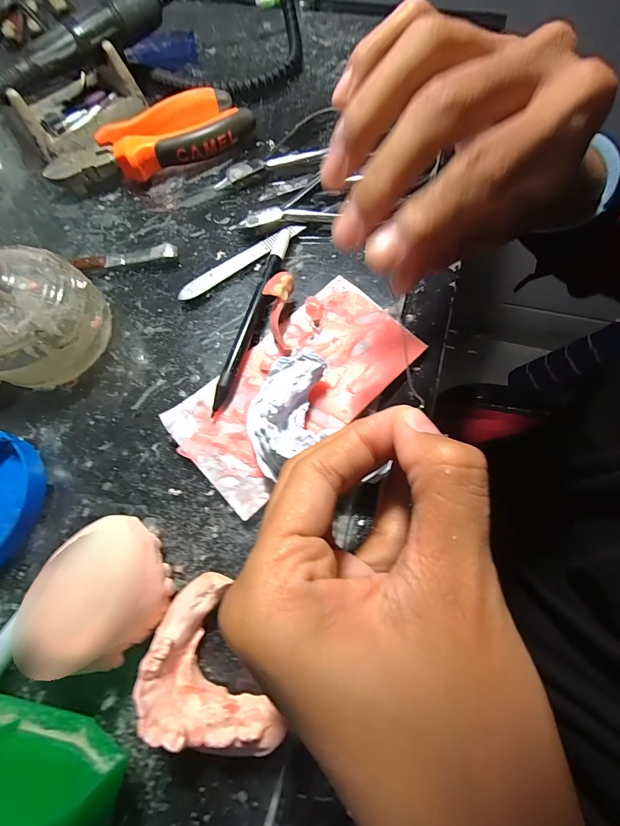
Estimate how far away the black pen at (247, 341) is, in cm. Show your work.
Edge pixels: (280, 257), (215, 413)
Real size across the line of sight ≈ 10.5 cm
Apparent size = √((280 - 215)² + (413 - 257)²) = 169 px
Focal length ≈ 330 px
Depth = focal length × real size / apparent size = 330 × 10.5 / 169 = 20.5 cm
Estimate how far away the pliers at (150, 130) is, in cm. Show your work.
Edge pixels: (48, 177), (246, 108)
Real size across the line of sight ≈ 16.4 cm
Apparent size = √((246 - 48)² + (177 - 108)²) = 210 px
Depth = focal length × real size / apparent size = 330 × 16.4 / 210 = 25.8 cm
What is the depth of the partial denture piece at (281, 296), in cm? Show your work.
Edge pixels: (284, 271), (281, 355)
Real size across the line of sight ≈ 5.1 cm
Apparent size = √((284 - 281)² + (355 - 271)²) = 84 px
Depth = focal length × real size / apparent size = 330 × 5.1 / 84 = 20.0 cm
